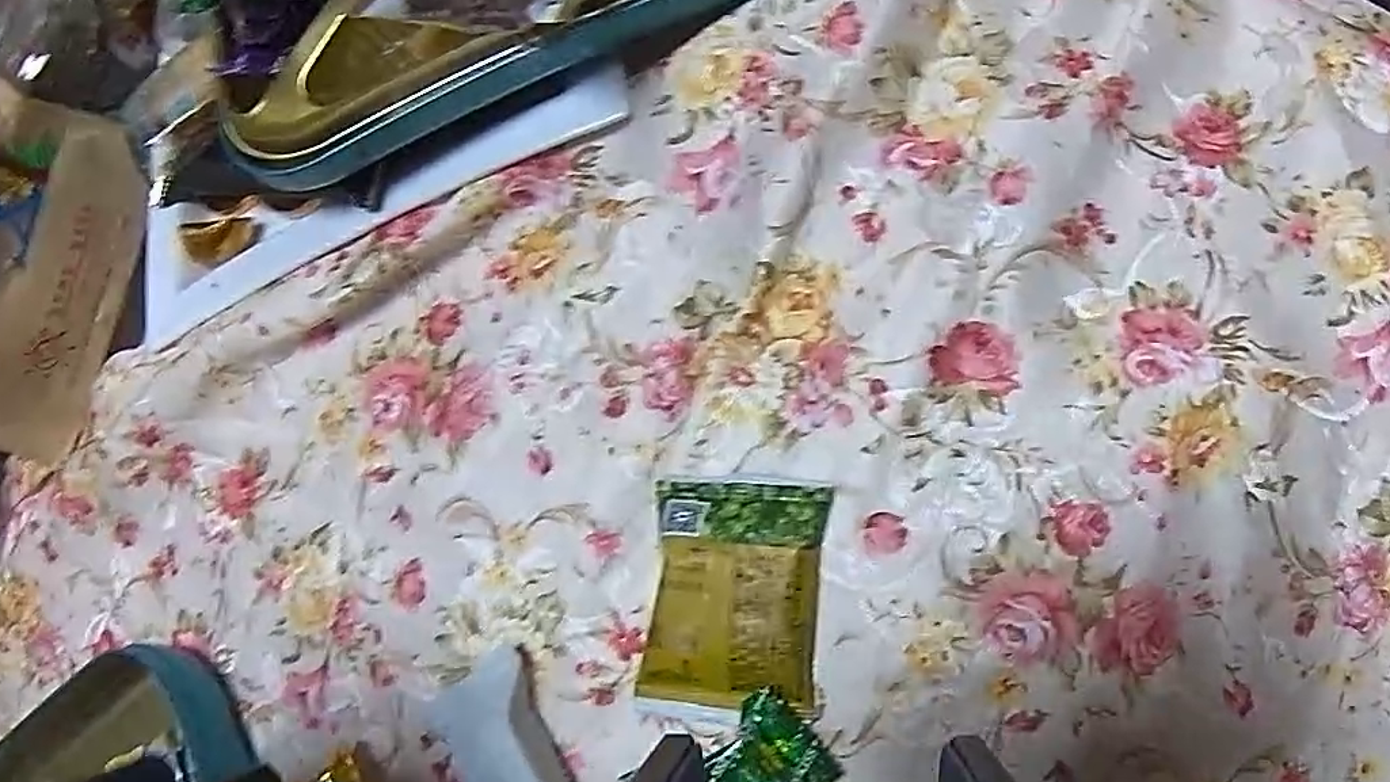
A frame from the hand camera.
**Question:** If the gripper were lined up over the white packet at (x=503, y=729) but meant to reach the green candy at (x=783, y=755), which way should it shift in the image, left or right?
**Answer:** Right

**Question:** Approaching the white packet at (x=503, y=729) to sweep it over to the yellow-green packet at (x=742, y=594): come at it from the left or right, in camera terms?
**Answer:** Left

